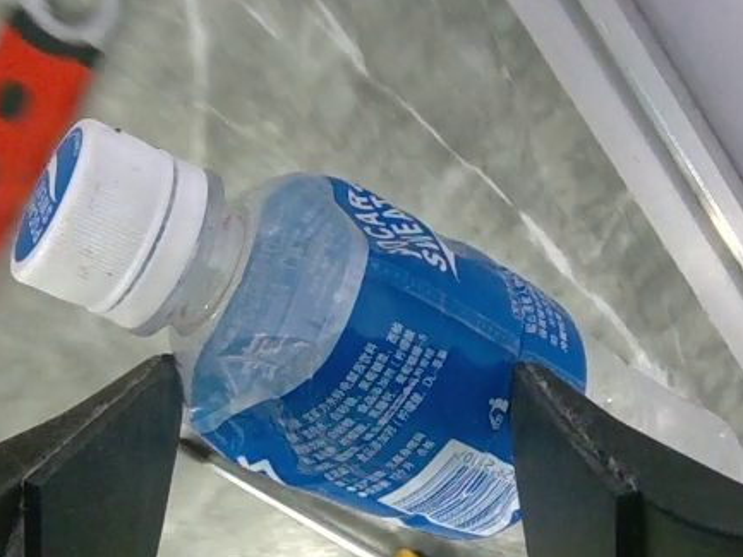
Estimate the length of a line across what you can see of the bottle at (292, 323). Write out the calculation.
Actual size ≈ 5.8 cm
Edges: (225, 455), (361, 188)
Size in the image = √((361 - 225)² + (455 - 188)²) = 300 px
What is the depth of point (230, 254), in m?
0.131
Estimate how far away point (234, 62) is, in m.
0.268
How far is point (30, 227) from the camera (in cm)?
12.4
